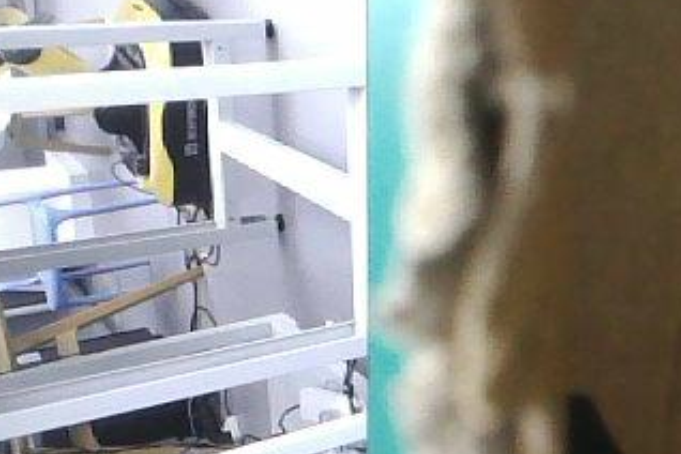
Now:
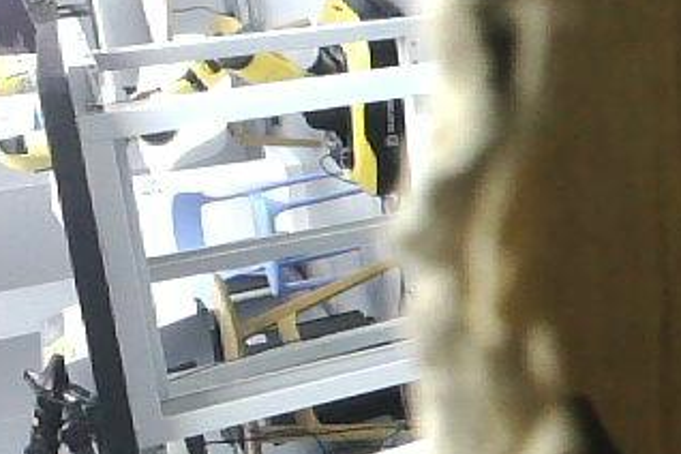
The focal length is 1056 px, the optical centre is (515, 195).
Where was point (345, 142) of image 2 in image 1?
[140, 148]
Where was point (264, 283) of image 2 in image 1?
[41, 298]
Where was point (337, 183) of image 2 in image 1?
[129, 192]
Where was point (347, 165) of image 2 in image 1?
[142, 173]
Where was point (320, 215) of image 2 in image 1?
[107, 224]
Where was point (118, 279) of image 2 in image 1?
out of view
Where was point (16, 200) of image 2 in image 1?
out of view
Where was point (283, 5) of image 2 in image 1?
out of view
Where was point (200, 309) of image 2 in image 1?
out of view
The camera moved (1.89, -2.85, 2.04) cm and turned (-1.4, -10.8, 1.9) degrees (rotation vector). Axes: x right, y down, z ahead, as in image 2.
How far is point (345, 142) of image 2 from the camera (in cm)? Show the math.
Same point in image 1: (140, 148)
Lens distortion: small
With the camera's turn undone = (140, 148) rotated by (1.4, 10.8, -1.9) degrees = (350, 134)
Parallax in y = 134 - 142 = -8 px, too small to triangulate
Estimated depth ≈ 347.5 cm
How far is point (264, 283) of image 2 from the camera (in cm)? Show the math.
Same point in image 1: (41, 298)
Lens distortion: small
With the camera's turn undone = (41, 298) rotated by (1.4, 10.8, -1.9) degrees = (268, 278)
Parallax in y = 278 - 283 = -5 px, too small to triangulate
Estimated depth ≈ 346.7 cm
